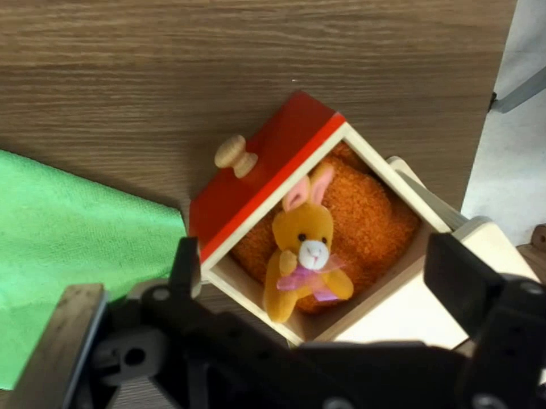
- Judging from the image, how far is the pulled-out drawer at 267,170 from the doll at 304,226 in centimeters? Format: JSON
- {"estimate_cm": 4}
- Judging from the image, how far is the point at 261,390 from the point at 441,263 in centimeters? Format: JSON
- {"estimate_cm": 10}
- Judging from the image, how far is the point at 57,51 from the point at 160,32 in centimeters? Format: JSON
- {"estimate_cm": 7}
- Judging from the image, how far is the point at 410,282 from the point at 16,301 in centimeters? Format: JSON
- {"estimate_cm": 30}
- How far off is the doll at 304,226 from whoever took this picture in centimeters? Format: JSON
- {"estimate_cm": 25}
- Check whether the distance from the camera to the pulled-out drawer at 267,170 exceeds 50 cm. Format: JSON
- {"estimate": false}
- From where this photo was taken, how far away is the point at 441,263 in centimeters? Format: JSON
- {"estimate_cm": 15}
